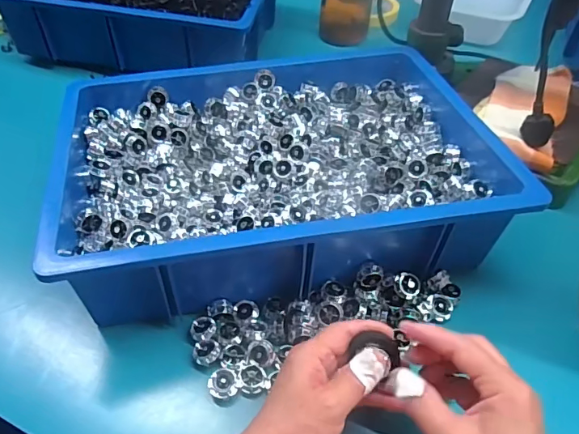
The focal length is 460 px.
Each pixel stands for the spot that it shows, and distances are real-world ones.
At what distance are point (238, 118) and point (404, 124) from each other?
204 millimetres

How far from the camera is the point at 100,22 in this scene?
0.72 meters

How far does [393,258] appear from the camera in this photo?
0.47m

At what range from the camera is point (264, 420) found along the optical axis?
1.039 ft

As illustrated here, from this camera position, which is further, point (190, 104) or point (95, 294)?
point (190, 104)

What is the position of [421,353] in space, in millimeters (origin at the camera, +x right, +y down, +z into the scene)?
(95, 100, 340)

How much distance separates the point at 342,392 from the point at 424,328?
0.07m

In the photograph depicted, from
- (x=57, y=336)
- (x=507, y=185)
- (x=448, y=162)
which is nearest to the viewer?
(x=57, y=336)

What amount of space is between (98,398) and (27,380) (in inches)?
2.64

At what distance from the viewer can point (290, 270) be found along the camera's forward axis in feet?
1.48

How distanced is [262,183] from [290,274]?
123 millimetres

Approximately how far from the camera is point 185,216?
0.50 meters

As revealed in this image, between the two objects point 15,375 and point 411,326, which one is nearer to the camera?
point 411,326

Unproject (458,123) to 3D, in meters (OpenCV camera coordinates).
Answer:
(0.191, -0.106, 0.546)

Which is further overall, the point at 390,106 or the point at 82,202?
the point at 390,106

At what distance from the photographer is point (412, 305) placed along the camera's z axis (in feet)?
1.47

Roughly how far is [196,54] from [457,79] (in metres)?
0.40

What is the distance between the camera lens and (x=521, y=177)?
45.4 centimetres

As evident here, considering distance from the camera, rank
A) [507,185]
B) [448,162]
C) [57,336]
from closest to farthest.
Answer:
[57,336]
[507,185]
[448,162]

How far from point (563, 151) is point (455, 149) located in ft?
0.57

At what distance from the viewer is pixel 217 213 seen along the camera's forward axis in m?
0.51

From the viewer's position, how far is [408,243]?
46.4 centimetres

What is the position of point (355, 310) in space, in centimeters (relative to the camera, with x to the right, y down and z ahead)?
(6.0, 8.7, 43.1)
